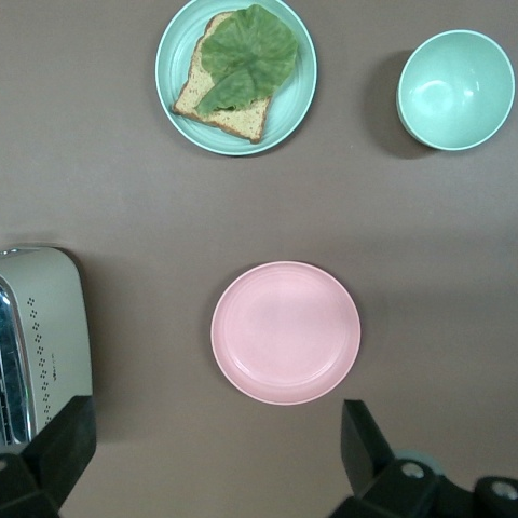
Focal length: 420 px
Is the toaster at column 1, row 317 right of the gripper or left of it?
Left
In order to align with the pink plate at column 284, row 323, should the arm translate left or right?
Right
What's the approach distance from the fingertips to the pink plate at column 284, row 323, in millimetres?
413 millimetres
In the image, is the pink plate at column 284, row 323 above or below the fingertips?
Above
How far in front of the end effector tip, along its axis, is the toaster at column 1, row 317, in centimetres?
24.2 centimetres
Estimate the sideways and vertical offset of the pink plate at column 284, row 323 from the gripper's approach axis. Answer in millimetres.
Right 62 millimetres; down 57 millimetres
